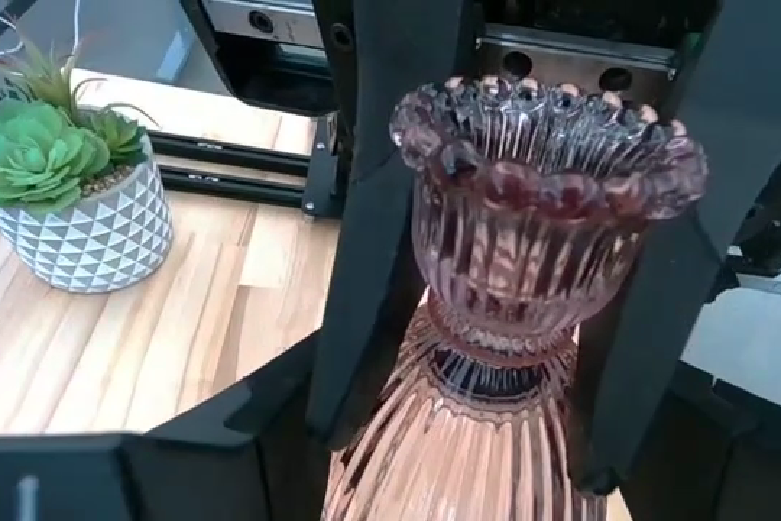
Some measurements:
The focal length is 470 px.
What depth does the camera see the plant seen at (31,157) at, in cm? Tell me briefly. Roughly 34.2 centimeters.
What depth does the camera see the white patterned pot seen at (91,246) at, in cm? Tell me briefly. Roughly 39.7 centimeters.
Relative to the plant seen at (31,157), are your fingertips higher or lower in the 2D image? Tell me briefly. The fingertips are lower in the 2D image.
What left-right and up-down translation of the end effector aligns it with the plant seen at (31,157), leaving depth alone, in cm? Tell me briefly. Slide 30.2 centimeters left and 1.3 centimeters up.
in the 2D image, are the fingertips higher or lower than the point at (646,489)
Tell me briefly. In the 2D image, the fingertips appear higher than the point at (646,489).
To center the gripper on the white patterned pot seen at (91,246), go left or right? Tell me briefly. Looks like left.
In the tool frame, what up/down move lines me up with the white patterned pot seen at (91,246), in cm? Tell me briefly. Move 6.6 centimeters down.
